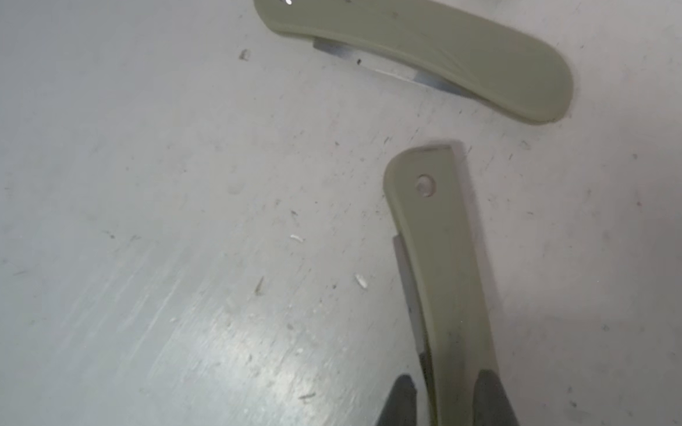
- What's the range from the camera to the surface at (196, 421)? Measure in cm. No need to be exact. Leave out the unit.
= 12
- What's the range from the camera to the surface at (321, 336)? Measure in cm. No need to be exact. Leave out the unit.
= 12
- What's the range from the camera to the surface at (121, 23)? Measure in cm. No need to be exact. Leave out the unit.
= 13
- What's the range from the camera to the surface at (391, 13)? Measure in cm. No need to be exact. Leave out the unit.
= 11
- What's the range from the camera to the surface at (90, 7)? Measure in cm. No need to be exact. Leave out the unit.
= 13
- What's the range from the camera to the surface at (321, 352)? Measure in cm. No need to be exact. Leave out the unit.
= 12
